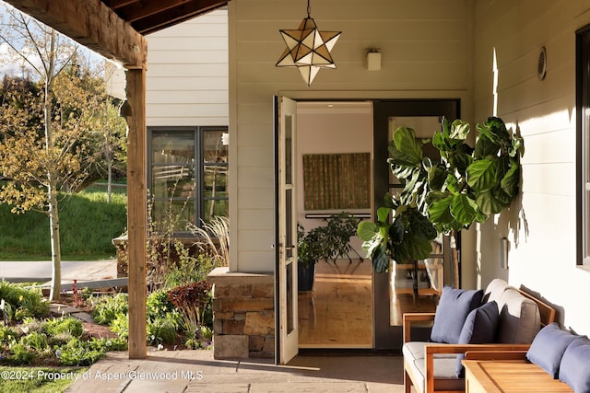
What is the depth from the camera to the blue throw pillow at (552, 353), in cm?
401.2
